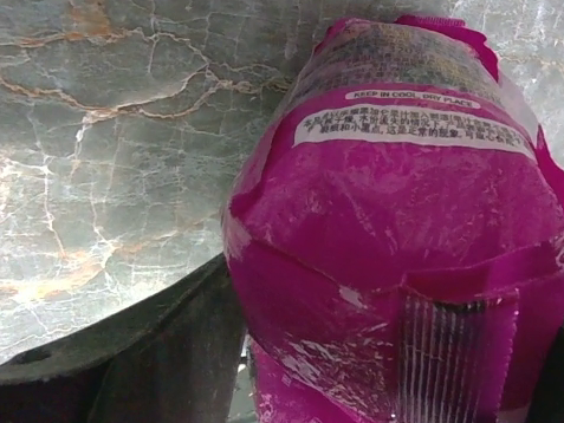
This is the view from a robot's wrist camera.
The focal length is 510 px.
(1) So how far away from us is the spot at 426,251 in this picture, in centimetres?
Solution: ~7.4 cm.
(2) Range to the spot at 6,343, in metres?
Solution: ~0.192 m.
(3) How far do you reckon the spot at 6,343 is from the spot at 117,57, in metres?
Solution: ~0.106 m.
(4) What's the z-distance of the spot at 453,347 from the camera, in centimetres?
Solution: ~7.6 cm.
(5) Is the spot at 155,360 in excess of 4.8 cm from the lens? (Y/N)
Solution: Y.
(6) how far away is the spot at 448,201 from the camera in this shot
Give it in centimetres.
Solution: ~7.7 cm.
